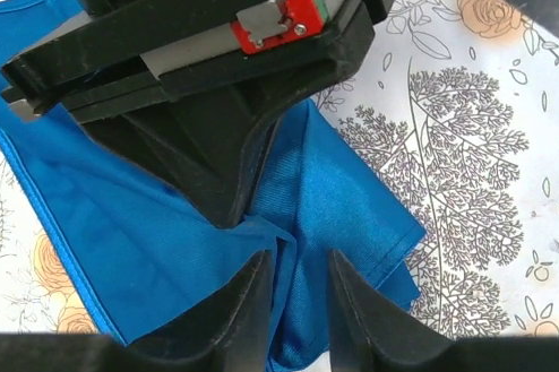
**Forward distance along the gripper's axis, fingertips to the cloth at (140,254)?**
4.0 centimetres

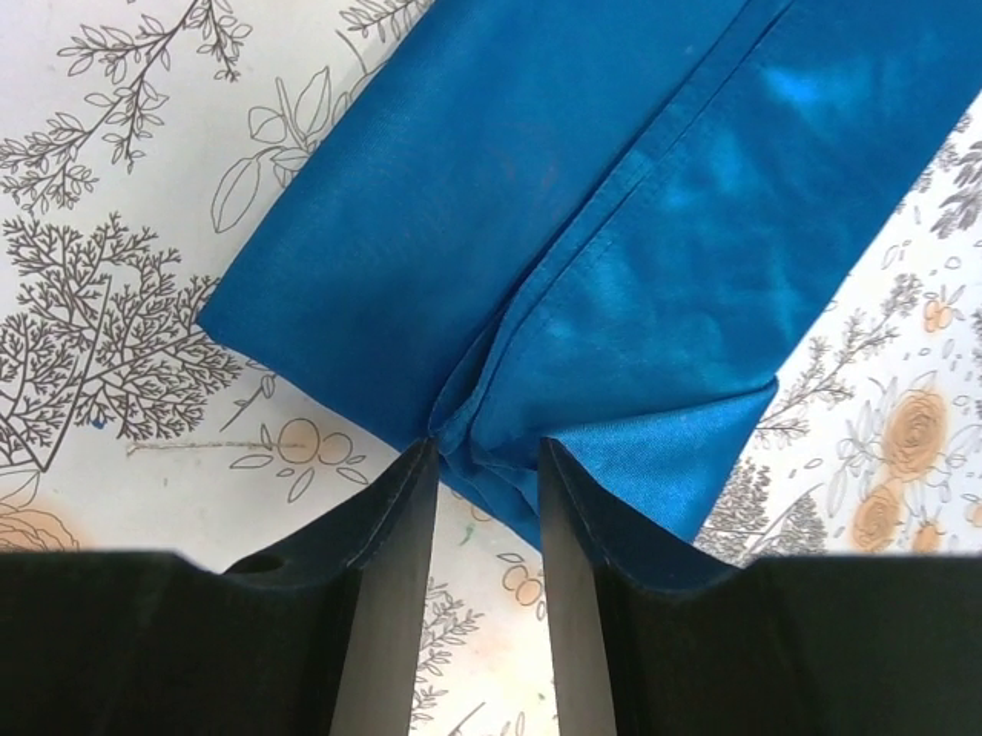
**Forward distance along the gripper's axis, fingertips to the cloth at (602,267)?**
5.9 centimetres

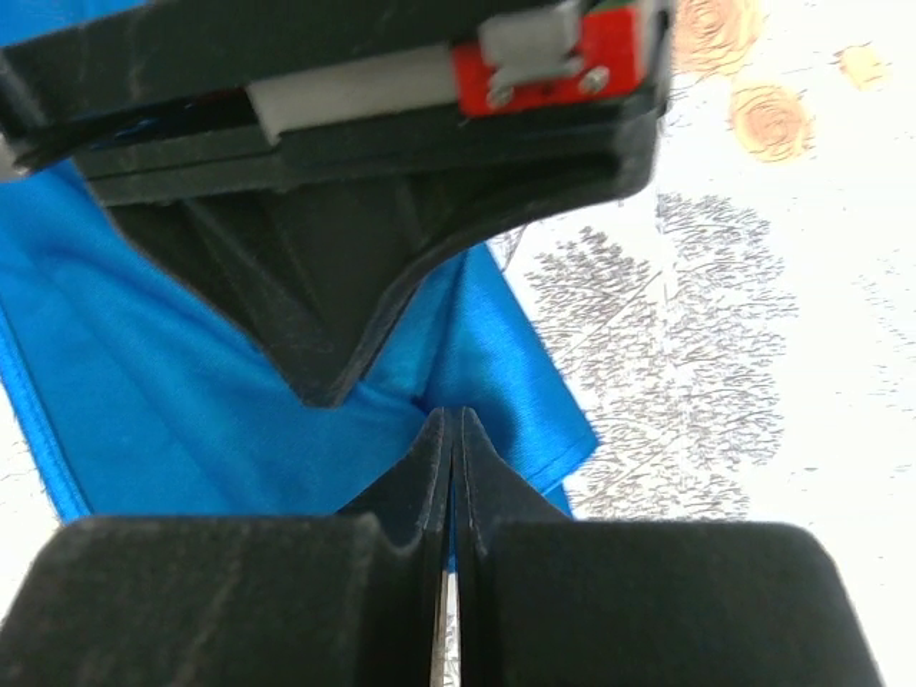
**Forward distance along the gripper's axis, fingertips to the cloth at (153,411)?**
1.4 centimetres

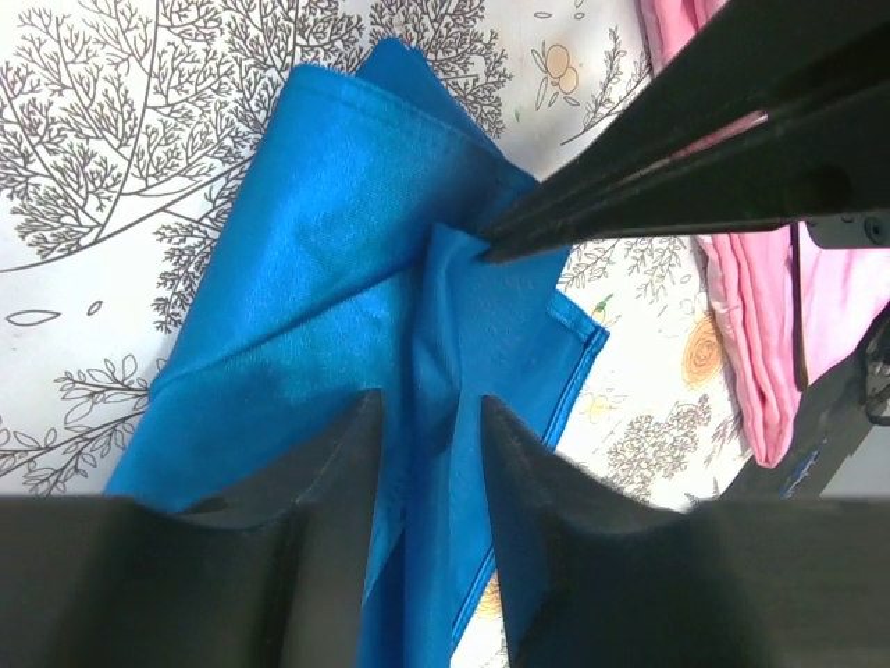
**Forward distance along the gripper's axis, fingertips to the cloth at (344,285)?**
1.9 centimetres

